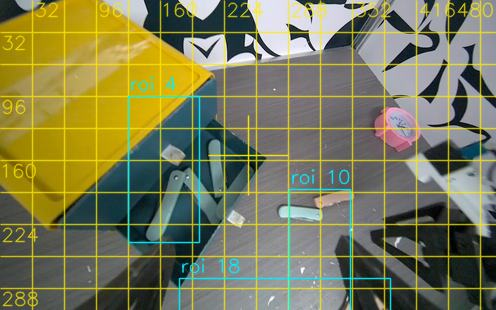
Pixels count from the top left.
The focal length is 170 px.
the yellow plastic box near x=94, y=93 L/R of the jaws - left
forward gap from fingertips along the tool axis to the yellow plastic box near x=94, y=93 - 4.3 inches
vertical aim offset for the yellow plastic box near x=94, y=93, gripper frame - up by 2.3 inches
